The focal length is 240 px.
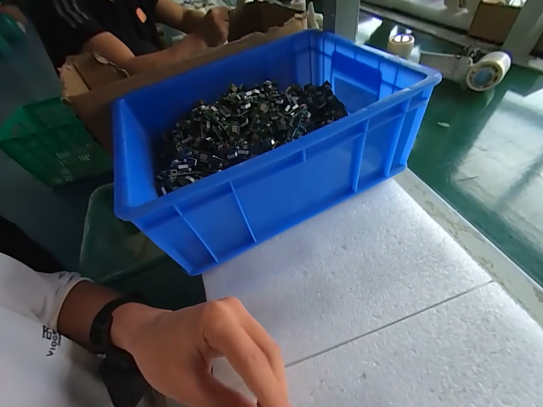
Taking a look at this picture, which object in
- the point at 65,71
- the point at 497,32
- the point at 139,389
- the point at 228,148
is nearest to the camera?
the point at 139,389

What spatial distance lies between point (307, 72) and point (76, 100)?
0.376 metres

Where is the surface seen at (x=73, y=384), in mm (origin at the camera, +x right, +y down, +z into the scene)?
(-184, 168, 226)

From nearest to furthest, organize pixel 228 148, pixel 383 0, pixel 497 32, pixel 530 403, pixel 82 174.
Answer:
pixel 530 403, pixel 228 148, pixel 497 32, pixel 383 0, pixel 82 174

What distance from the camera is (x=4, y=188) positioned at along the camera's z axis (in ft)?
5.848

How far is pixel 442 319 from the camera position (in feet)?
0.714

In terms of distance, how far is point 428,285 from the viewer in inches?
9.39

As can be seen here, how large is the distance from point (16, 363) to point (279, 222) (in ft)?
0.836

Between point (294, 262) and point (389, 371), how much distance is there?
0.127 metres

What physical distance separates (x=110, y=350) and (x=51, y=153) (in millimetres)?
2098

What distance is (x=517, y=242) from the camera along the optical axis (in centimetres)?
29.5

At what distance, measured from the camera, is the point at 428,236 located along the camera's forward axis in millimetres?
269

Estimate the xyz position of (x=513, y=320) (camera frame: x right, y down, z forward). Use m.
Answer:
(0.208, 0.100, 0.209)

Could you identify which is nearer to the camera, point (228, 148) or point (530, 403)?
point (530, 403)

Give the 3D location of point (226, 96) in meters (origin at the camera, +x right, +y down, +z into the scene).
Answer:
(-0.068, -0.160, 0.363)

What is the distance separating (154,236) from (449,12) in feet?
3.170

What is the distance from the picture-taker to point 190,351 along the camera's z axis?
17.0 cm

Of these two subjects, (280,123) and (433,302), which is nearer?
(433,302)

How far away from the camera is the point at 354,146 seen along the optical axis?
0.258m

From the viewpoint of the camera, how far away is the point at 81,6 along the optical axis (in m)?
0.665

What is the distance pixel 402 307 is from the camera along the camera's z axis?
0.754ft

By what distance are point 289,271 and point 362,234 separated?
9.7 centimetres

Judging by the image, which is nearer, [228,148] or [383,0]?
[228,148]
